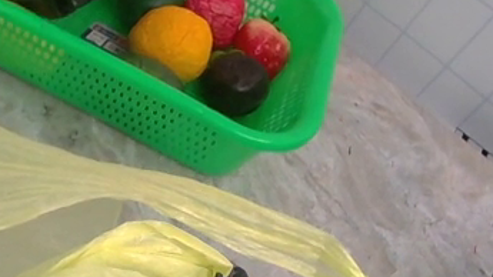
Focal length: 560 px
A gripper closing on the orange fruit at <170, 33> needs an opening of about 0.07 m.
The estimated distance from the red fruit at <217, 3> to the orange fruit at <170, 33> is 0.09 m.
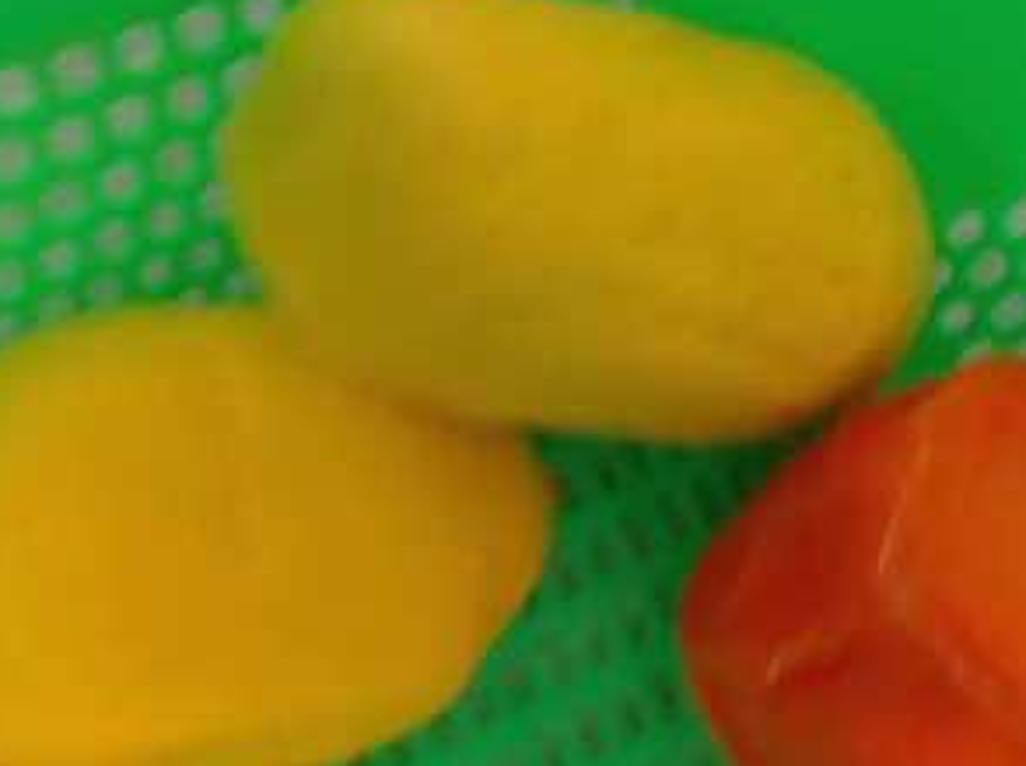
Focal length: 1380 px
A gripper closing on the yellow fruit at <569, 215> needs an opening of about 0.05 m.
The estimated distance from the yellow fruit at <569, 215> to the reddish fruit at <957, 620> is 0.07 m.
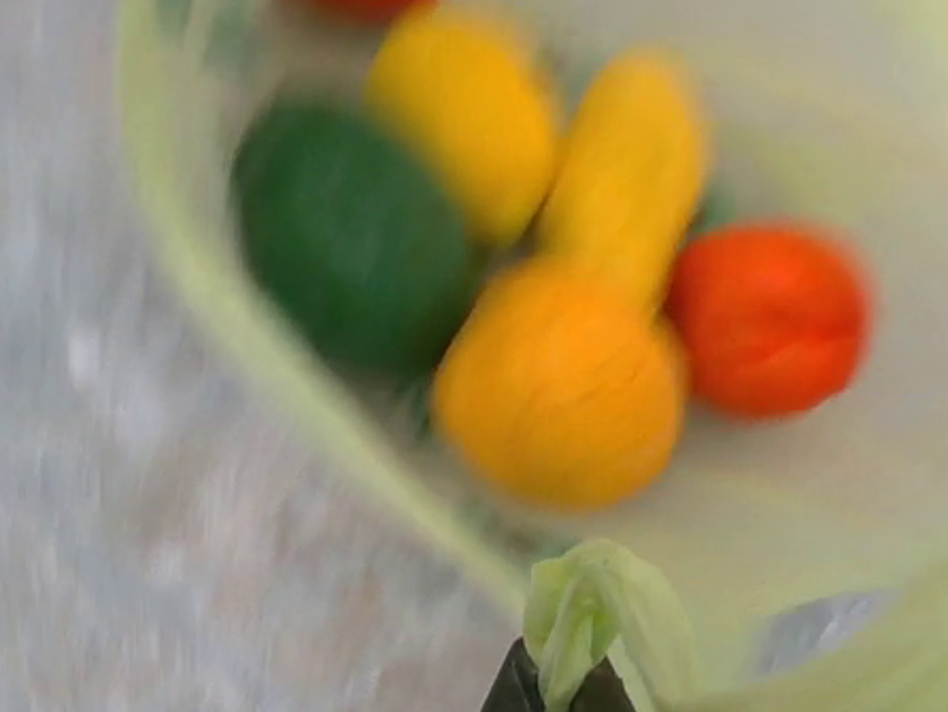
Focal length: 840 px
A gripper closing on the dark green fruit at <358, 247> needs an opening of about 0.06 m.
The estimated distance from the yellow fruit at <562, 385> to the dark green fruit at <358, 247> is 0.07 m.
